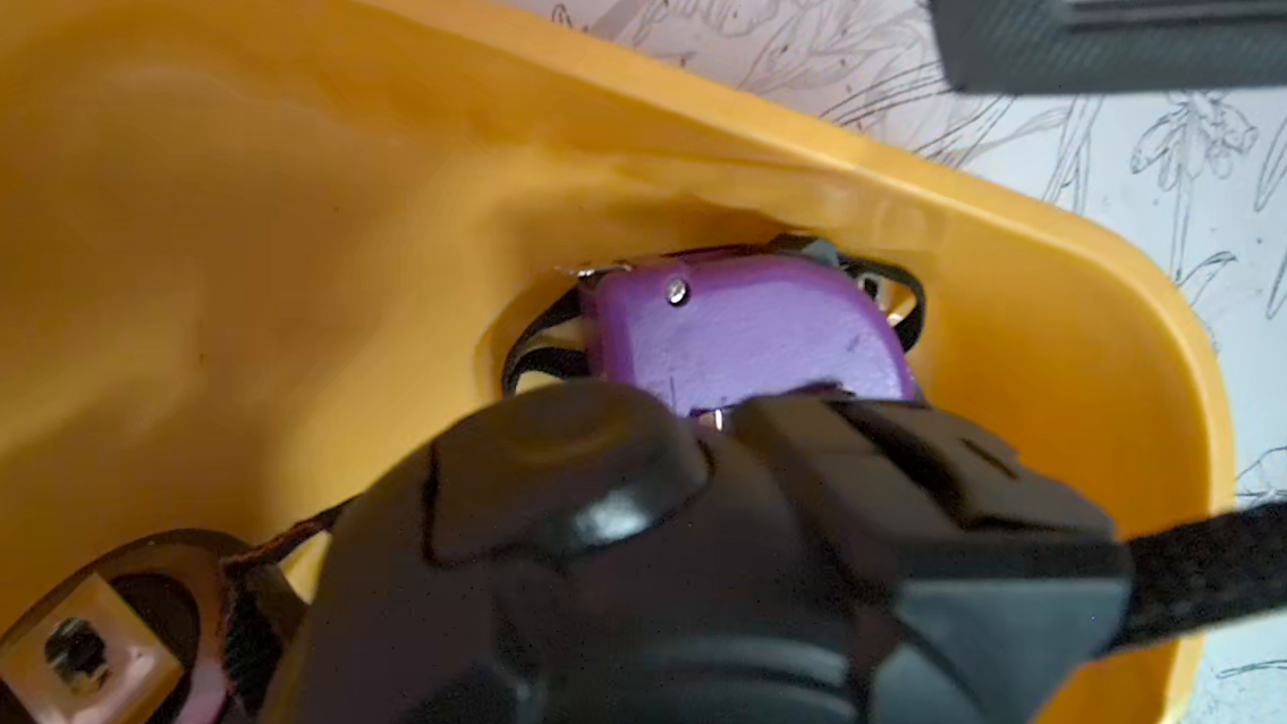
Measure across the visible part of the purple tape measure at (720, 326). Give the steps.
Real size ≈ 9.1 cm
Endpoints: (516, 341), (924, 312)
Apparent size = sqrt((924 - 516)^2 + (341 - 312)^2) = 409 px
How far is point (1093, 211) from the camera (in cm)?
19.6
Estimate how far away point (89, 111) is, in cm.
14.4
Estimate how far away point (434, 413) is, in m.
0.164
